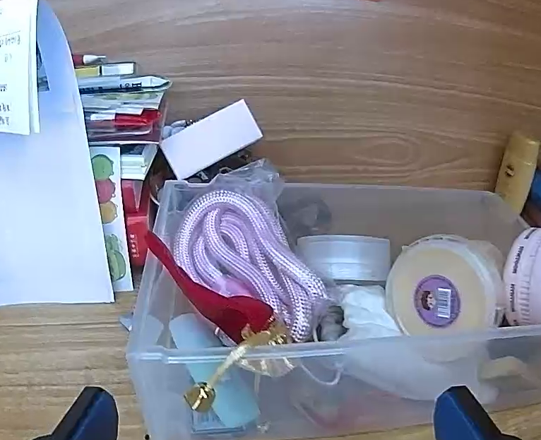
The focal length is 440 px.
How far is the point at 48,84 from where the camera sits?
214 millimetres

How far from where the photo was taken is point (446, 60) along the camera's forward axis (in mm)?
388

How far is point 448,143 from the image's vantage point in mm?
431

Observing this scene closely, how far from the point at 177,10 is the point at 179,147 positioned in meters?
0.126

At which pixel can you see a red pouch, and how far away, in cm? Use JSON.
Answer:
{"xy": [220, 304], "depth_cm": 18.3}

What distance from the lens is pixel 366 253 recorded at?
10.38 inches

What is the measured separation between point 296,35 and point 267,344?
0.285 metres

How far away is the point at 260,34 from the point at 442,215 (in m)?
0.214

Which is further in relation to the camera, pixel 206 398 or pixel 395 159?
pixel 395 159

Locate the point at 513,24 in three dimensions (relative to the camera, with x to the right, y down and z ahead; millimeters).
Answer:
(253, -215, 374)

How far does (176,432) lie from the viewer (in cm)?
18.8

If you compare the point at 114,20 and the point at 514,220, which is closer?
the point at 514,220

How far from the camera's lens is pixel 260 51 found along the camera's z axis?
36.2 cm

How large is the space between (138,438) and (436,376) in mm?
157

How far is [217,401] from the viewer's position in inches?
6.92

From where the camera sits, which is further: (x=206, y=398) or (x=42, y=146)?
(x=42, y=146)

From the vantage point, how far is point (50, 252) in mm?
274

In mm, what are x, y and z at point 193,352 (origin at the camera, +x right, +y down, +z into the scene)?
(-30, 51, 161)
